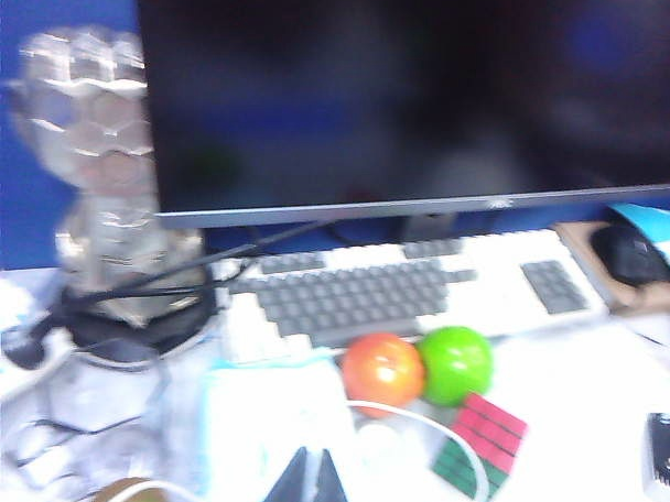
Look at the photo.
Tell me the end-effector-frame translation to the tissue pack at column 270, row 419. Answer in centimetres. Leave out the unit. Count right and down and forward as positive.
(-6.8, 23.6, 22.7)
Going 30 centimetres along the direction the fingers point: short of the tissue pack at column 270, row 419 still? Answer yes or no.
no
